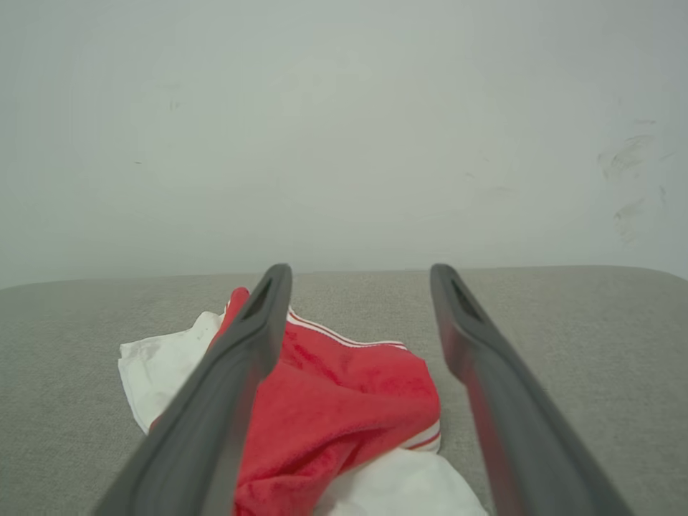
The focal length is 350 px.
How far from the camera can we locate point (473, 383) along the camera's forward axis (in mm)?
75

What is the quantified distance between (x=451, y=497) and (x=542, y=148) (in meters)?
0.531

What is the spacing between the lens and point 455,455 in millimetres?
226

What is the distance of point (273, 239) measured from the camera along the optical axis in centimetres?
68.3

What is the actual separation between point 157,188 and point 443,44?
1.862 ft

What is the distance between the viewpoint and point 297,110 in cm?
57.9

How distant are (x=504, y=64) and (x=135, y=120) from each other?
629 millimetres

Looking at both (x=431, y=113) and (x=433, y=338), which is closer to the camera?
(x=433, y=338)

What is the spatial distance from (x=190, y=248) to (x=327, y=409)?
61.3cm

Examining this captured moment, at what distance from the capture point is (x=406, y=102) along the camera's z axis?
0.546 meters

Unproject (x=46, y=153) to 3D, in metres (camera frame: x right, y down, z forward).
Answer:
(-0.588, -0.207, 0.689)

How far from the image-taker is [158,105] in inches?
24.22

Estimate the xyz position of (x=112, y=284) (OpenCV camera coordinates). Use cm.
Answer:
(-36.4, 4.2, 55.6)

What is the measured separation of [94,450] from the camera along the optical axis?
258 mm

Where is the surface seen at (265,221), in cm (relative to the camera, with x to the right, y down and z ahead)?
(-14.8, -7.1, 66.9)

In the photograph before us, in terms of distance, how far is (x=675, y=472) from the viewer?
0.198m

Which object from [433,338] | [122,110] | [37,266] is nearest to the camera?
[433,338]

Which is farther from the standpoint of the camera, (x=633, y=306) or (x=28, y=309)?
(x=28, y=309)

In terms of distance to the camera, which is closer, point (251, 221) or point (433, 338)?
point (433, 338)

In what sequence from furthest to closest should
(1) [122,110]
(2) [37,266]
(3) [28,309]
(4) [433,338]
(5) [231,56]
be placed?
(2) [37,266], (1) [122,110], (5) [231,56], (3) [28,309], (4) [433,338]

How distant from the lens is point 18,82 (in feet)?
2.093

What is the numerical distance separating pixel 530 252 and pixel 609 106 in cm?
25.5

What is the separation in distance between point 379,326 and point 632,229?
511 mm
